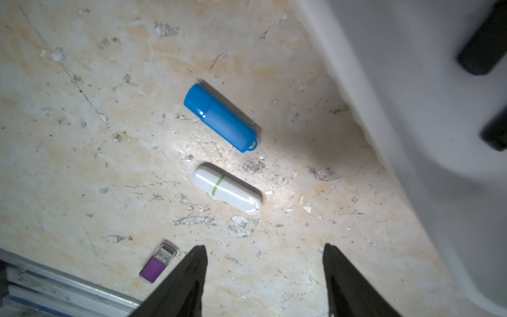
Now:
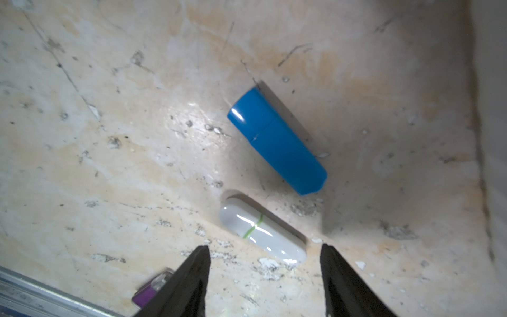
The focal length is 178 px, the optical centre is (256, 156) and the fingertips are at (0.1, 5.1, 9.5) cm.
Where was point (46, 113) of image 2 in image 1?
[72, 124]
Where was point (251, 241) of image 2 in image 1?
[222, 202]
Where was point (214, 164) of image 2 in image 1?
[184, 142]
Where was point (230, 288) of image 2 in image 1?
[216, 251]
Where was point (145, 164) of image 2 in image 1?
[139, 151]
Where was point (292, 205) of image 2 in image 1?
[243, 165]
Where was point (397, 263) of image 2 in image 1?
[334, 203]
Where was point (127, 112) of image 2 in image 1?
[123, 114]
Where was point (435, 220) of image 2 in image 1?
[346, 159]
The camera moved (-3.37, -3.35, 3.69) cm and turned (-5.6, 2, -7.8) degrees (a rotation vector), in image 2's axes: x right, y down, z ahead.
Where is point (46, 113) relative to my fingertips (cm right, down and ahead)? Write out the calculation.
In image 1: (72, 124)
Lens distortion: small
Without the rotation = (72, 124) rotated by (5.6, -2, 7.8) degrees = (60, 77)
Disparity in y = 77 - 113 = -36 px
Pixels from centre = 77 - 156 = -79 px
Depth = (focal length * move down - pixels from centre * move ahead) / disparity = (178 * (-3.35) - (-79) * 3.69) / (-36) = (-596.3 - (-291.51)) / (-36) = -304.79 / (-36) = 8.5 cm
Right of the camera = (x - centre x) * depth / focal length = (46 - 256) * 8.5 / 178 = -10.0 cm
Down from the camera = (y - centre y) * depth / focal length = (113 - 156) * 8.5 / 178 = -2.1 cm
Offset = (right, down, depth) - fingertips = (-10.0, -2.1, 8.5) - (0.1, 5.1, 9.5) = (-10.1, -7.2, -1.0) cm
Would closing now pinch that exact spot? no
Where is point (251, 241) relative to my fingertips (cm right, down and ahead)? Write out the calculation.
In image 1: (222, 202)
Lens distortion: small
Without the rotation = (222, 202) rotated by (5.6, -2, 7.8) degrees = (212, 179)
Disparity in y = 179 - 241 = -62 px
Pixels from centre = 179 - 156 = 23 px
Depth = (focal length * move down - pixels from centre * move ahead) / disparity = (178 * (-3.35) - 23 * 3.69) / (-62) = (-596.3 - 84.87) / (-62) = -681.17 / (-62) = 11.0 cm
Right of the camera ~ -0.3 cm
Down from the camera ~ 4.9 cm
Offset = (right, down, depth) - fingertips = (-0.3, 4.9, 11.0) - (0.1, 5.1, 9.5) = (-0.4, -0.2, 1.5) cm
Would closing now pinch that exact spot? maybe
